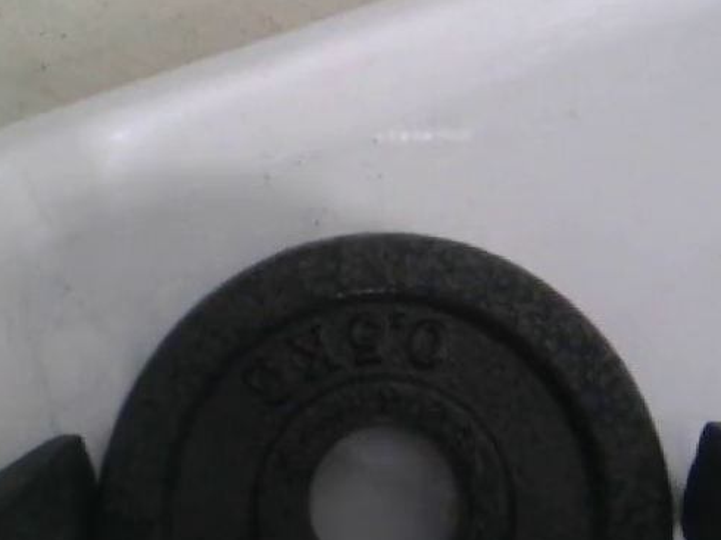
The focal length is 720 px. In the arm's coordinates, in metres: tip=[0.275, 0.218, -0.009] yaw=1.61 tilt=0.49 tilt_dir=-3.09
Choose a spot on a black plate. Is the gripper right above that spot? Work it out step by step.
Black plate: pixel (384, 471)
Where the gripper would land: (399, 497)
Offset right in the picture ≈ -0.003 m
Offset up in the picture ≈ 0.004 m
Picture right, in the arm's axes = (cos(yaw), sin(yaw)) = (cos(1.61), sin(1.61)) = (-0.039, 0.999)
Picture up, in the arm's axes = (-sin(yaw), cos(yaw)) = (-0.999, -0.039)
Move = offset right × picture right + offset up × picture up = -0.003 × (-0.039, 0.999) + 0.004 × (-0.999, -0.039) = (-0.004, -0.003) m
Goal = tip + move = (0.275, 0.218) + (-0.004, -0.003) = (0.271, 0.215) m
Distance to move = √((-0.004)² + (-0.003)²) = 0.005 m
Lined up (within 0.02 m)? 0.005 < 0.02, so yes
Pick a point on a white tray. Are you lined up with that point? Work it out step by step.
White tray: pixel (512, 150)
Where the gripper would land: (399, 497)
Offset right in the picture ≈ 0.019 m
Offset up in the picture ≈ 0.060 m
Picture right, in the arm's axes = (cos(yaw), sin(yaw)) = (cos(1.61), sin(1.61)) = (-0.039, 0.999)
Picture up, in the arm's axes = (-sin(yaw), cos(yaw)) = (-0.999, -0.039)
Move = offset right × picture right + offset up × picture up = 0.019 × (-0.039, 0.999) + 0.060 × (-0.999, -0.039) = (-0.061, 0.017) m
Goal = tip + move = (0.275, 0.218) + (-0.061, 0.017) = (0.214, 0.235) m
Distance to move = √((-0.061)² + 0.017²) = 0.063 m
Lined up (within 0.02 m)? 0.063 ≥ 0.02, so no
